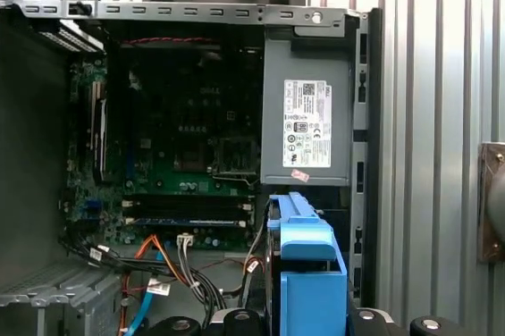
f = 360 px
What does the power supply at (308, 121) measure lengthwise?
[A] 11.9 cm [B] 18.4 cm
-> A
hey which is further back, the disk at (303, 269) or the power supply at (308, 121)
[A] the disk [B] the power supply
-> B
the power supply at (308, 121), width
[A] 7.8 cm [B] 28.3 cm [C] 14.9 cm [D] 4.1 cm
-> A
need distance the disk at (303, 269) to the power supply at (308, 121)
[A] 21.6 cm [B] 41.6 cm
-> A
